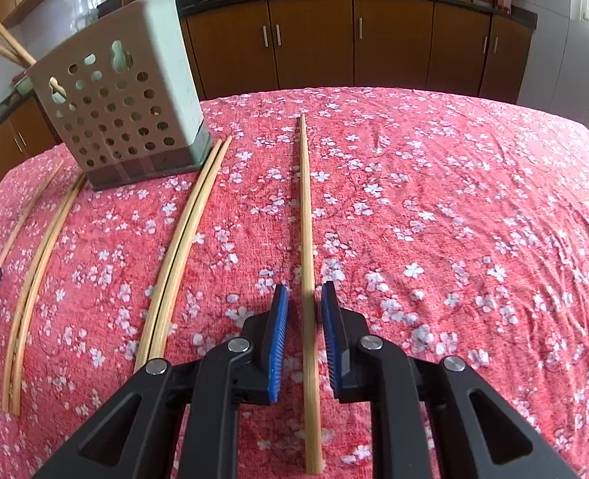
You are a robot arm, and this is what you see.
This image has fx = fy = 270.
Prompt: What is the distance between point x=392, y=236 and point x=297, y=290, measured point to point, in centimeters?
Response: roughly 6.3 centimeters

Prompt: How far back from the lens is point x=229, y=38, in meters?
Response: roughly 0.955 meters

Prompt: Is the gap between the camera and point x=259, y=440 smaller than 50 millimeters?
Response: no

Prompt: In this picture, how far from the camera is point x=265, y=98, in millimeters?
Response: roughly 276 millimeters

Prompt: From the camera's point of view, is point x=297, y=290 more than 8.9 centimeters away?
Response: yes

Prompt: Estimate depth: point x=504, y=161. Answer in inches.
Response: roughly 7.4 inches

